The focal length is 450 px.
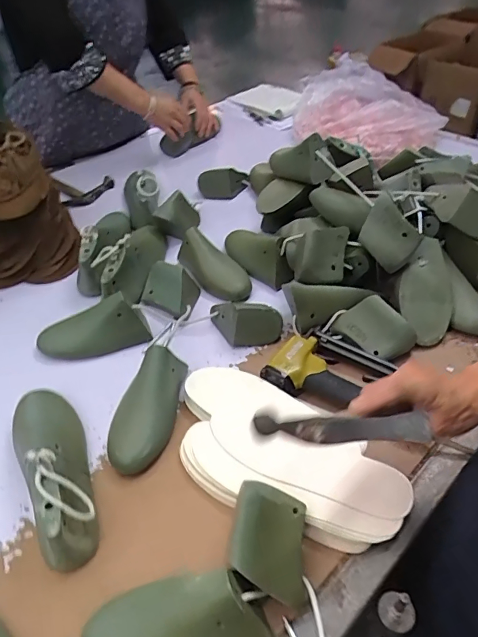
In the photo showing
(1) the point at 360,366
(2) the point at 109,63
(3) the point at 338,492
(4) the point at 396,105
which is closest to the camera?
(3) the point at 338,492

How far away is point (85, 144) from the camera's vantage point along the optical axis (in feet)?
3.916

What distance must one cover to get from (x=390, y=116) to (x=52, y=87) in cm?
79.2

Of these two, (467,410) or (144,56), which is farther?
(144,56)

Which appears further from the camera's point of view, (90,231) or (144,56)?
(144,56)

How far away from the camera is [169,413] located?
0.629 meters

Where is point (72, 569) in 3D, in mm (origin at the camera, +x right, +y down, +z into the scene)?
(-180, 272, 490)

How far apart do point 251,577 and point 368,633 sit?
168 millimetres

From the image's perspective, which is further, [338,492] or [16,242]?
[16,242]

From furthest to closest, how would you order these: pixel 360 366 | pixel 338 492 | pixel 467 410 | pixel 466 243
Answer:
pixel 466 243
pixel 360 366
pixel 338 492
pixel 467 410

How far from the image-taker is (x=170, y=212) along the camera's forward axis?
35.14 inches

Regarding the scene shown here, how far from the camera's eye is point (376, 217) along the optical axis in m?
0.688

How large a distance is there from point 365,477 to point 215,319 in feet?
1.116

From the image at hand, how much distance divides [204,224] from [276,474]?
2.028ft

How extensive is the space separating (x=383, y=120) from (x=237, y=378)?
803mm

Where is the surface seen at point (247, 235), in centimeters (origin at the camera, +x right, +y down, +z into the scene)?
(1.6, -16.2, 88.6)

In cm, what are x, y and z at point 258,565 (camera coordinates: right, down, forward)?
(1.9, 24.2, 44.4)

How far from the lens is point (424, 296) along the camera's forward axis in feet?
2.264

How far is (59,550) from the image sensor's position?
46.4cm

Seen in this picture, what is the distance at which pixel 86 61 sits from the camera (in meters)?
0.882

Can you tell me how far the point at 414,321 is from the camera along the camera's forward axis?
68.2cm

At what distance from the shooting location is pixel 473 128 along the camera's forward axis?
2.332 meters

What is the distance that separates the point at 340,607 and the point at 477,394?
0.844 feet
